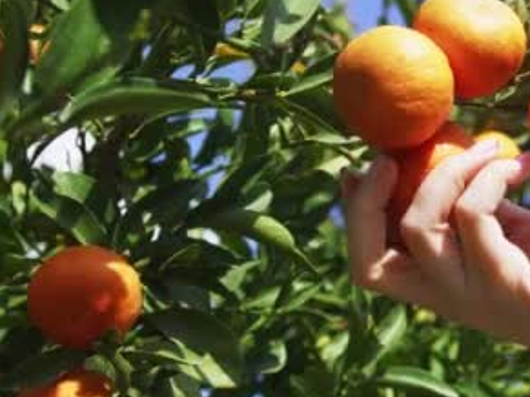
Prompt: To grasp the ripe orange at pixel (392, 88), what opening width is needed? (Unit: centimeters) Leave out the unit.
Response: 5.9

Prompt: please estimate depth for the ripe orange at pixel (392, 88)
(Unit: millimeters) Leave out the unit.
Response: 832

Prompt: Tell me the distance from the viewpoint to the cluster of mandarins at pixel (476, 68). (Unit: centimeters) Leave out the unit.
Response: 87.7

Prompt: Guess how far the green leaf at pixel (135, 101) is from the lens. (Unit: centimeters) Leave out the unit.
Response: 75.5

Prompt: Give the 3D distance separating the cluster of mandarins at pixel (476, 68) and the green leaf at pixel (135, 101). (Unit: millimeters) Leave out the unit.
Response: 192

